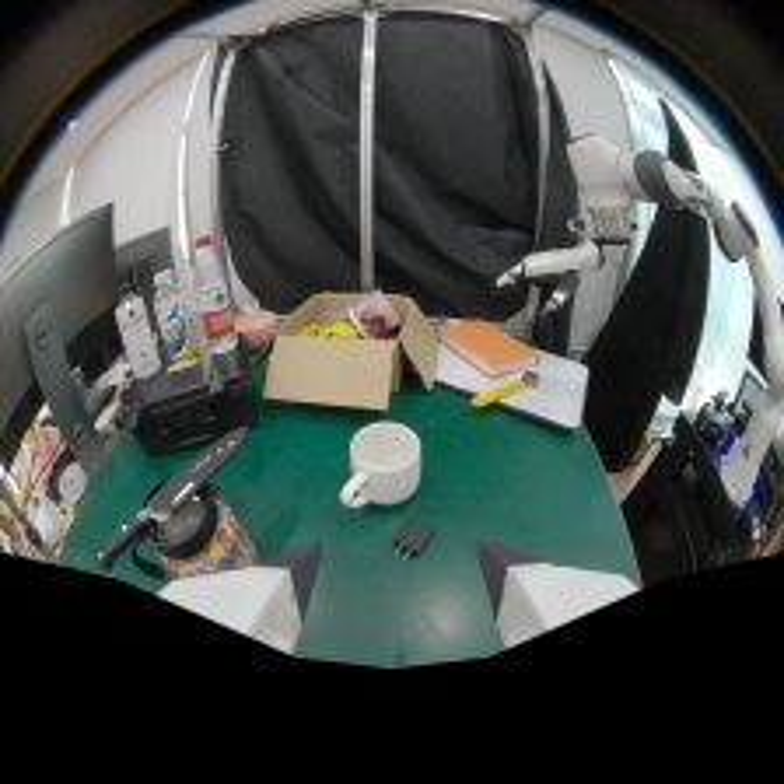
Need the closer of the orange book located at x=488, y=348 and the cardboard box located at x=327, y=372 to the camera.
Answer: Pretty sure it's the cardboard box.
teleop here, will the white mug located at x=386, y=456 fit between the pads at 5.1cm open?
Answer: No
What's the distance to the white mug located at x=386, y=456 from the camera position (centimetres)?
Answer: 42.3cm.
